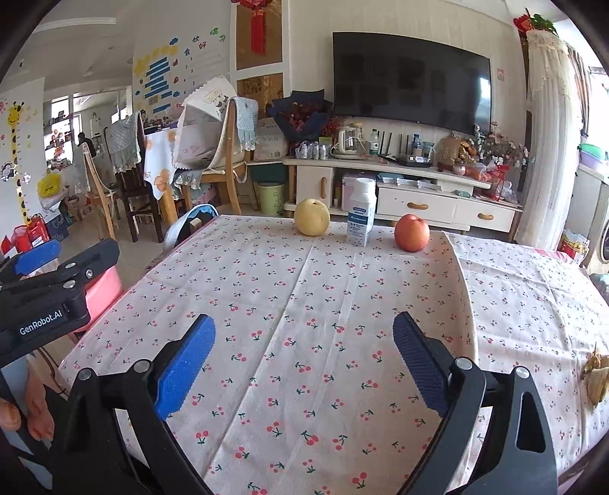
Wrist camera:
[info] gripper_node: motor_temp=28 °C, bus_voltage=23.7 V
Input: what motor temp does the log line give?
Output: 28 °c
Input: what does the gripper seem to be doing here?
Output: handling items on a table
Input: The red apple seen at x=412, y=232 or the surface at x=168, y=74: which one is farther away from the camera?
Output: the surface at x=168, y=74
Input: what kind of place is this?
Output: it looks like a living room in someone's home.
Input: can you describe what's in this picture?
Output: a gripper with blue pads is held over a cloth-covered table with a pear, a white bottle and a red apple on it, with a tv and cabinet behind.
